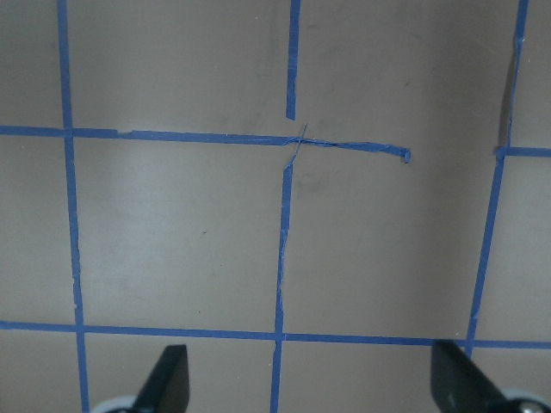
(1) From this vantage point, how far off is point (x=530, y=132)?
Solution: I'd estimate 0.444 metres.
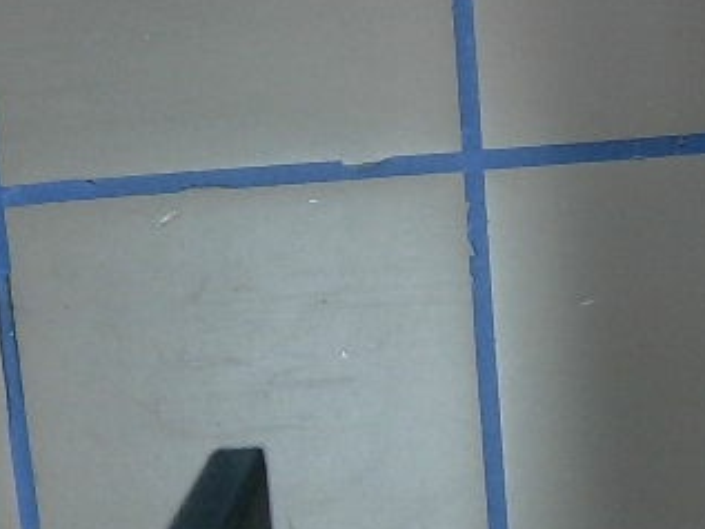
(2) From this vantage point, how far off is point (x=670, y=525)?
Solution: I'd estimate 0.503 metres.
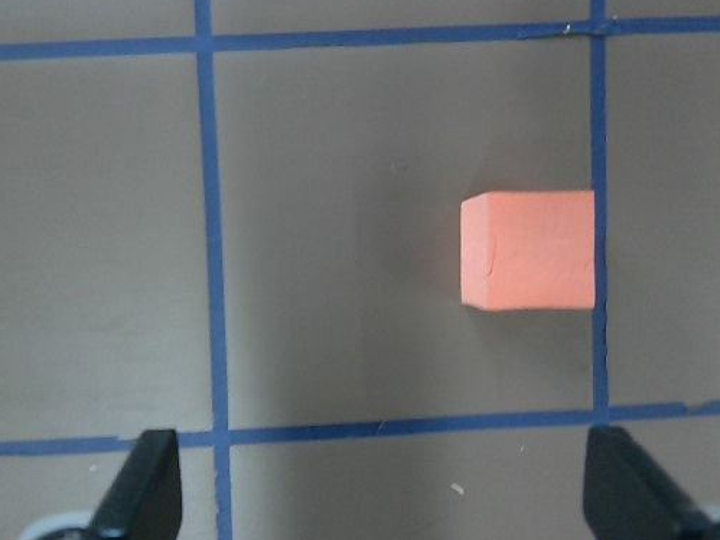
(3) From this vantage point, how far off is point (x=10, y=454)?
Solution: I'd estimate 0.390 metres.
